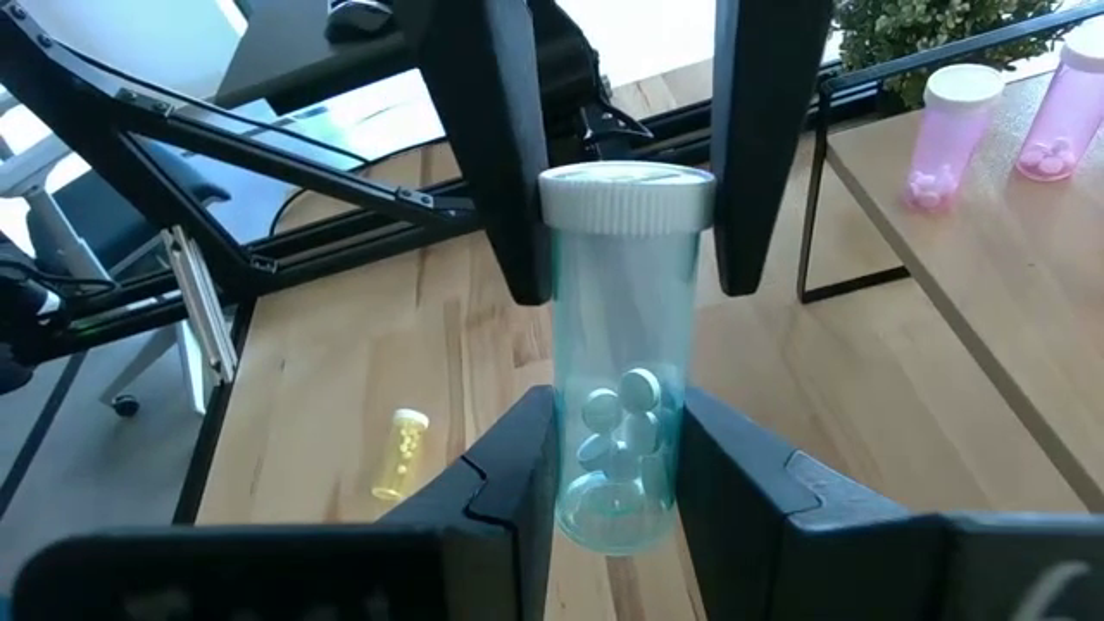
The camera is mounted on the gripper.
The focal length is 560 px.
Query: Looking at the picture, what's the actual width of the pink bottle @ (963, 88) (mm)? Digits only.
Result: 26
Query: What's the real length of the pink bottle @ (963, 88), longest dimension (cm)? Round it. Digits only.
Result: 6
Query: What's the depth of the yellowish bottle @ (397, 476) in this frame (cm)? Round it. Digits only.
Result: 41
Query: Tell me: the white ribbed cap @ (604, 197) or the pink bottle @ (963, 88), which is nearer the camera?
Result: white ribbed cap
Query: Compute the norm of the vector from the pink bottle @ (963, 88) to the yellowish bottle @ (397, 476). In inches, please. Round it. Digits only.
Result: 16
